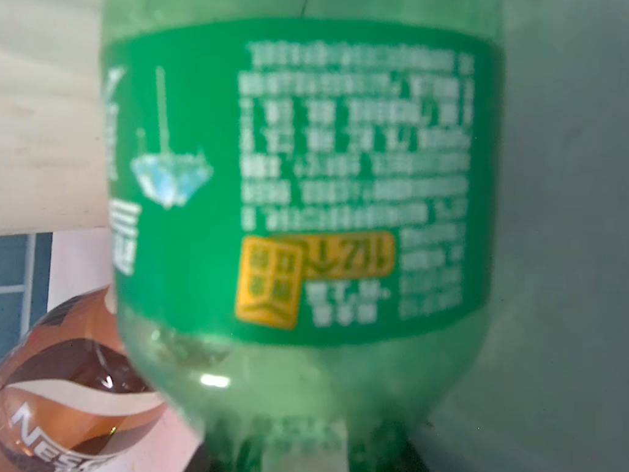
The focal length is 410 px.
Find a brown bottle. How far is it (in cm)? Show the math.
Location: (65, 409)
Endpoints: (21, 341), (88, 470)
Size in pixels = sqrt((88 - 21)^2 + (470 - 341)^2) = 145 px
True size: about 4.8 cm
Depth = focal length * true size / size in pixels = 410 * 4.8 / 145 = 13.6 cm
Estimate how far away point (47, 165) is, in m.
0.106
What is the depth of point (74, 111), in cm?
9.6
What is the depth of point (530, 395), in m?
0.074
